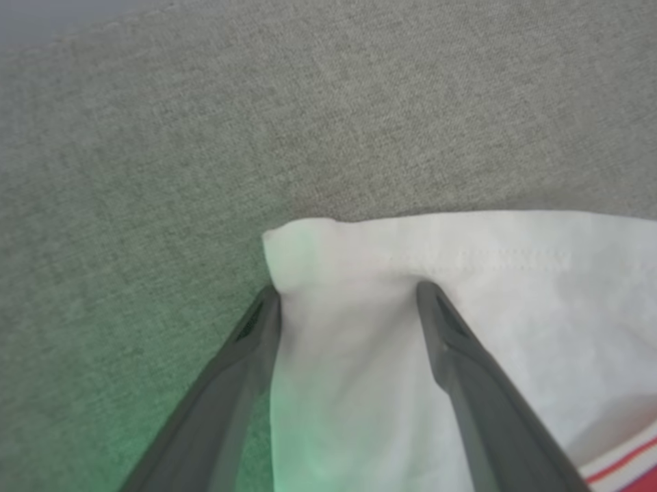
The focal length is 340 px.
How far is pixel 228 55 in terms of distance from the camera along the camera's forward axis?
0.336 ft

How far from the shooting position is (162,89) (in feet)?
0.328

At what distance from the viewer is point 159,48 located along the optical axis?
0.329 feet

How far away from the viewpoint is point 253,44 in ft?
0.338

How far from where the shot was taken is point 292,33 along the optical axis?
0.343 feet

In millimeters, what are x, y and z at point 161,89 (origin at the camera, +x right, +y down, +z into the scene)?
(-48, -45, 100)

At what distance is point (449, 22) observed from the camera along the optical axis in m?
0.110

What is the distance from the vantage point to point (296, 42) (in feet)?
0.343

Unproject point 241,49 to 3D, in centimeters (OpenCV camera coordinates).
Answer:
(-2.5, -5.8, 10.3)

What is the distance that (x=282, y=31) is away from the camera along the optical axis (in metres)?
0.104

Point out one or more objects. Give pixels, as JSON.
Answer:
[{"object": "garment", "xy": [534, 286]}]
